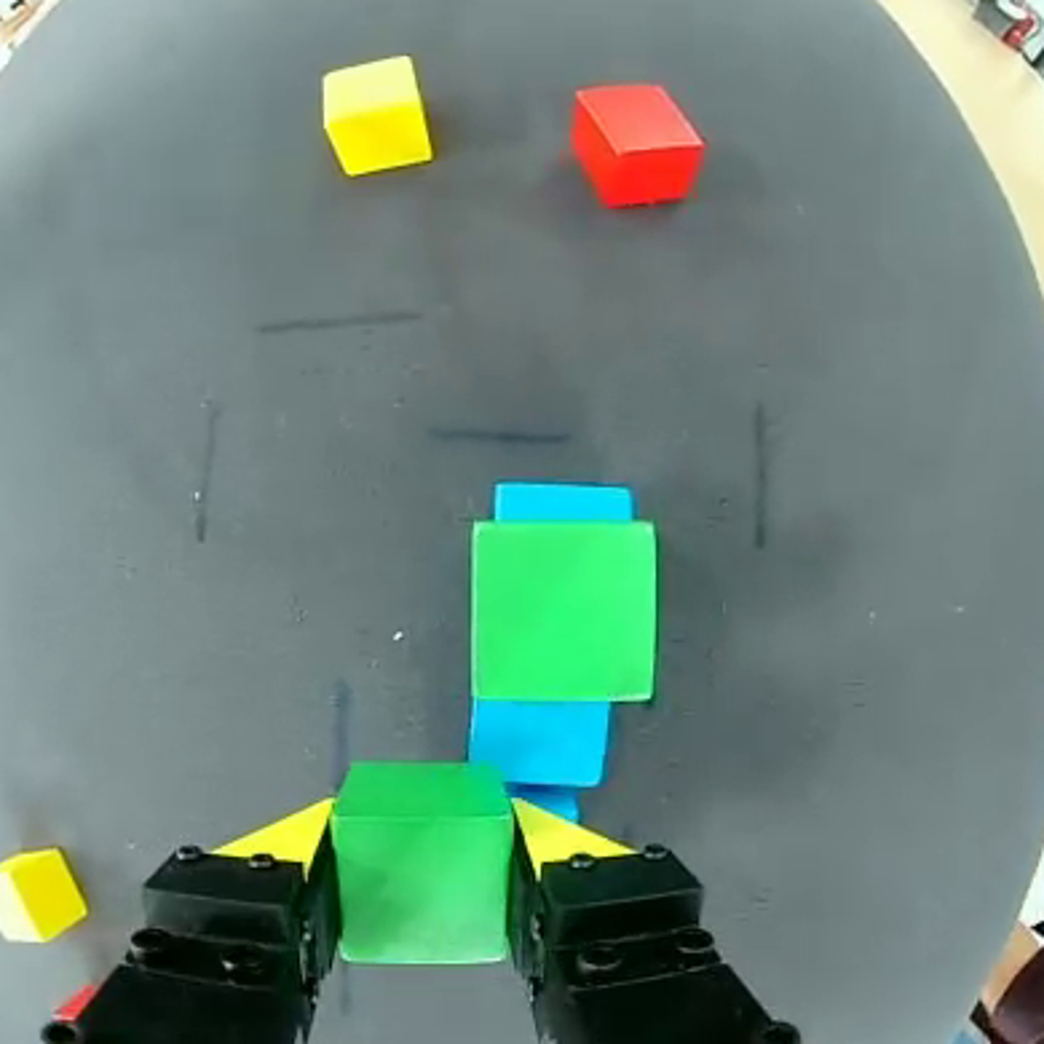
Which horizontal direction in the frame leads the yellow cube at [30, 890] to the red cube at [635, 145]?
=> Right
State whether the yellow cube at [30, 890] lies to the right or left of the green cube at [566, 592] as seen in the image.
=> Left
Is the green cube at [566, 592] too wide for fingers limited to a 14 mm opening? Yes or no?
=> Yes
